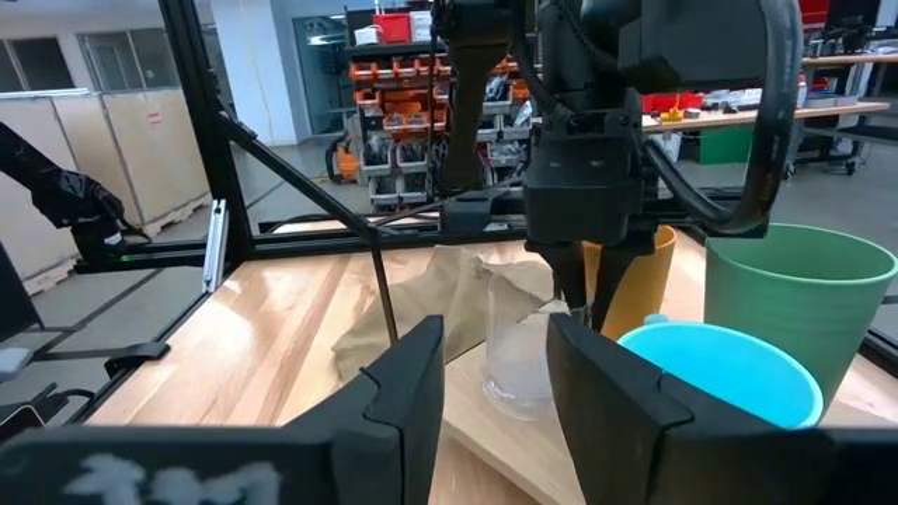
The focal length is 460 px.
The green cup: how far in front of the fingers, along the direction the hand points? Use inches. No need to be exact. The fingertips would come level with the green cup after a forward move of 4 inches.
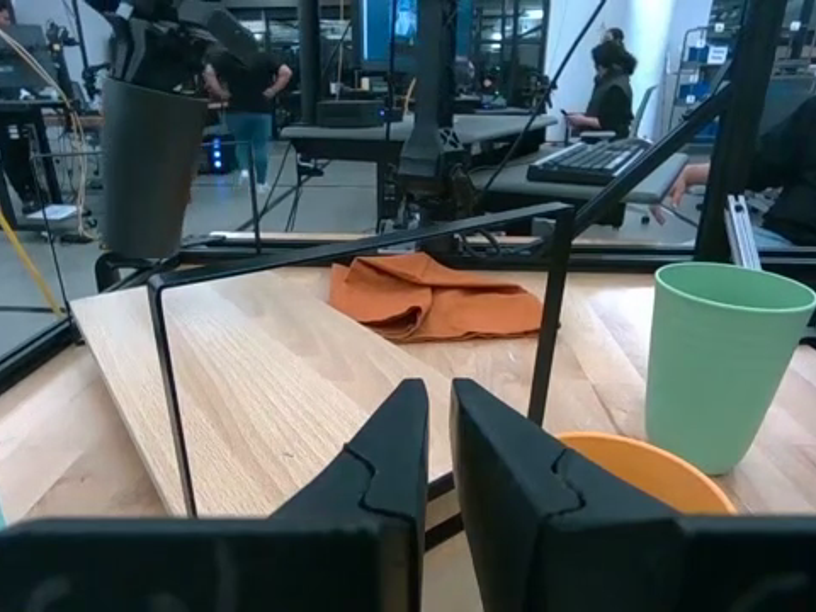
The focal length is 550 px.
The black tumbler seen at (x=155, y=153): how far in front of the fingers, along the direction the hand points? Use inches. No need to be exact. The fingertips would come level with the black tumbler seen at (x=155, y=153) after a forward move of 13 inches.
